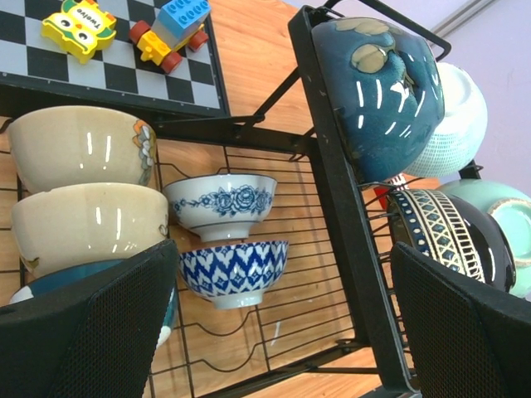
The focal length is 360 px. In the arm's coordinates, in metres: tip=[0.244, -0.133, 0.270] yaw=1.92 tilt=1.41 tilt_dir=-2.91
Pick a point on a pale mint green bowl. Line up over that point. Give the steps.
Pale mint green bowl: pixel (519, 217)
Spot straight below the gripper: (125, 324)
Gap right in the image ~ 0.211 m
Gap up in the image ~ 0.071 m
Image right, in the arm's axes = (cos(yaw), sin(yaw)) = (cos(1.92), sin(1.92)) = (-0.342, 0.940)
Image up, in the arm's axes = (-sin(yaw), cos(yaw)) = (-0.940, -0.342)
Move = gap right * image right + gap up * image up = 0.211 * (-0.342, 0.940) + 0.071 * (-0.940, -0.342) = (-0.139, 0.174) m
Goal = tip + move = (0.244, -0.133) + (-0.139, 0.174) = (0.105, 0.041) m
Length of the move = sqrt((-0.139)**2 + 0.174**2) = 0.223 m
Lined up to begin with (within 0.02 m)? 0.223 >= 0.02, so no
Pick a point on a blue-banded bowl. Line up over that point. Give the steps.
Blue-banded bowl: pixel (229, 273)
Spot straight below the gripper: (125, 324)
Gap right in the image ~ 0.057 m
Gap up in the image ~ 0.041 m
Image right, in the arm's axes = (cos(yaw), sin(yaw)) = (cos(1.92), sin(1.92)) = (-0.342, 0.940)
Image up, in the arm's axes = (-sin(yaw), cos(yaw)) = (-0.940, -0.342)
Move = gap right * image right + gap up * image up = 0.057 * (-0.342, 0.940) + 0.041 * (-0.940, -0.342) = (-0.058, 0.040) m
Goal = tip + move = (0.244, -0.133) + (-0.058, 0.040) = (0.186, -0.093) m
Length of the move = sqrt((-0.058)**2 + 0.040**2) = 0.070 m
Lined up to begin with (within 0.02 m)? 0.070 >= 0.02, so no
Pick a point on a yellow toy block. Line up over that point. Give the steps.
Yellow toy block: pixel (80, 26)
Spot straight below the gripper: (125, 324)
Gap right in the image ~ -0.122 m
Gap up in the image ~ 0.286 m
Image right, in the arm's axes = (cos(yaw), sin(yaw)) = (cos(1.92), sin(1.92)) = (-0.342, 0.940)
Image up, in the arm's axes = (-sin(yaw), cos(yaw)) = (-0.940, -0.342)
Move = gap right * image right + gap up * image up = -0.122 * (-0.342, 0.940) + 0.286 * (-0.940, -0.342) = (-0.227, -0.212) m
Goal = tip + move = (0.244, -0.133) + (-0.227, -0.212) = (0.017, -0.345) m
Length of the move = sqrt((-0.227)**2 + (-0.212)**2) = 0.311 m
Lined up to begin with (within 0.02 m)? 0.311 >= 0.02, so no
